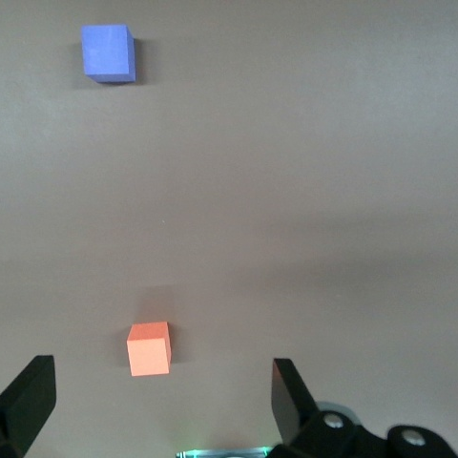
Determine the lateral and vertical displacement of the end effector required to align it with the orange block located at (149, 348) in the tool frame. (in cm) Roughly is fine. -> Move 5 cm left and 17 cm down.
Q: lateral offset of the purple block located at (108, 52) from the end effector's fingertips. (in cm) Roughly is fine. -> 9 cm left or so.
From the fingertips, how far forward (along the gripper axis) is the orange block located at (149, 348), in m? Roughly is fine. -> 0.40 m ahead.
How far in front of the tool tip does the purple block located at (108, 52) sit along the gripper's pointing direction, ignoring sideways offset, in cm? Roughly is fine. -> Approximately 35 cm.
